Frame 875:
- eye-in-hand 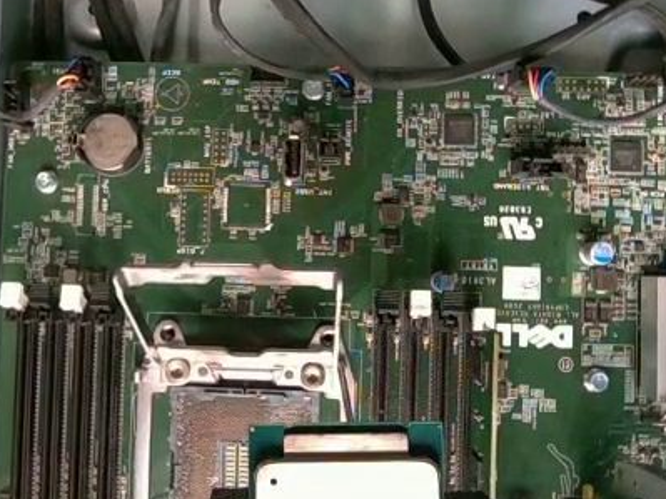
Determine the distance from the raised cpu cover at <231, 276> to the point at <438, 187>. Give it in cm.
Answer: 8 cm
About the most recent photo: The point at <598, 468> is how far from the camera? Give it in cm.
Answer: 23 cm
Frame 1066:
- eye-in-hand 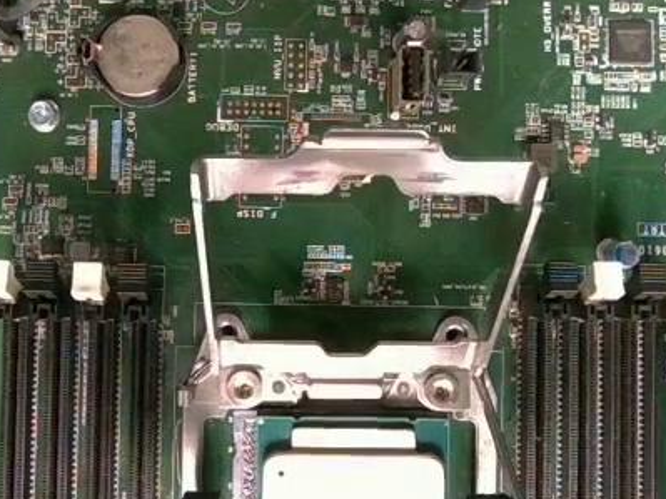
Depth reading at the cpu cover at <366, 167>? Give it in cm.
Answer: 16 cm
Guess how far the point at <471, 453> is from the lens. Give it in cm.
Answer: 16 cm
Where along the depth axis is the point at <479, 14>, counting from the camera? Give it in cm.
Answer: 17 cm
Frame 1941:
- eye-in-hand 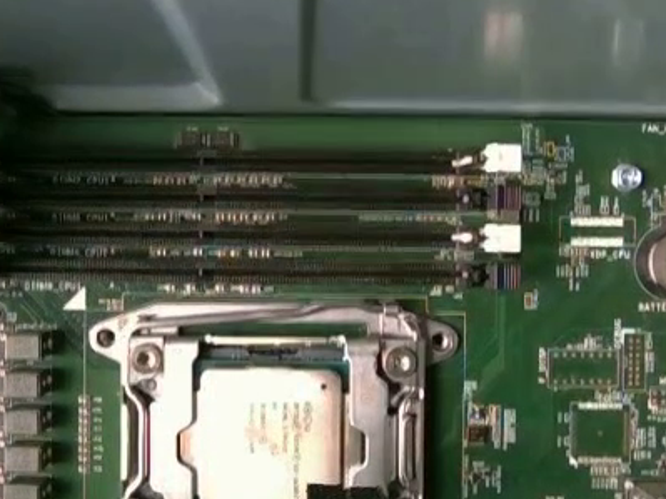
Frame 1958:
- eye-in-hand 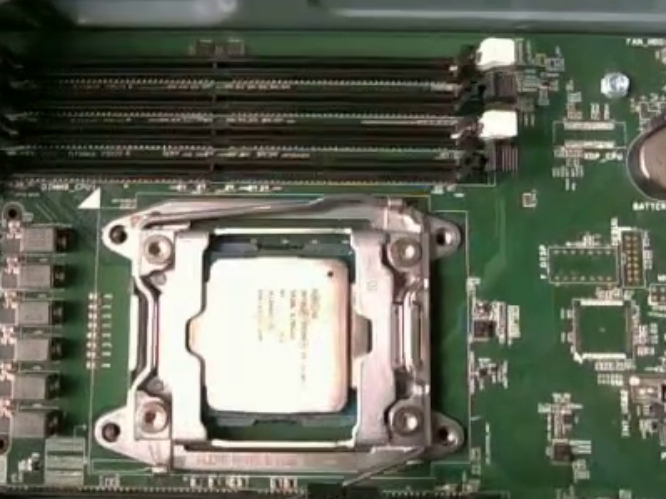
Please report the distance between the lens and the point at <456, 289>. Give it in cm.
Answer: 19 cm
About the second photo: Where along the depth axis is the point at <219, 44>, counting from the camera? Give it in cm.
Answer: 16 cm
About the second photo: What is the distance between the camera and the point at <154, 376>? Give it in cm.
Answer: 16 cm
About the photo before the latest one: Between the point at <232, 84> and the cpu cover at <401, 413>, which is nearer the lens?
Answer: The point at <232, 84>
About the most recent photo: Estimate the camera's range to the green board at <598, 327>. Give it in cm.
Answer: 19 cm
